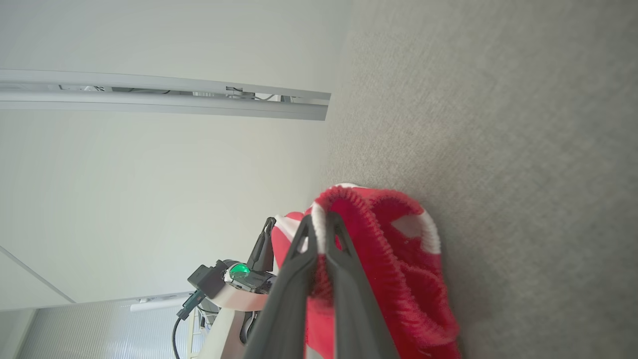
* **depth order pixel (138, 159) vs pixel (289, 29) - farther:** pixel (138, 159)
* **camera range to pixel (580, 181):** 0.067 m
* **pixel (191, 27) observed depth:** 0.457 m
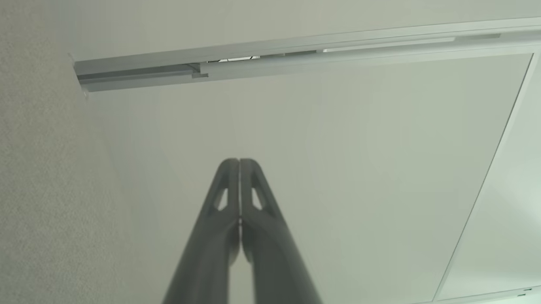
* **depth order pixel (20, 144) vs pixel (462, 280) - farther:** pixel (462, 280)
* **camera range to pixel (69, 164):** 0.300 m
* **pixel (20, 291) observed depth:** 0.208 m
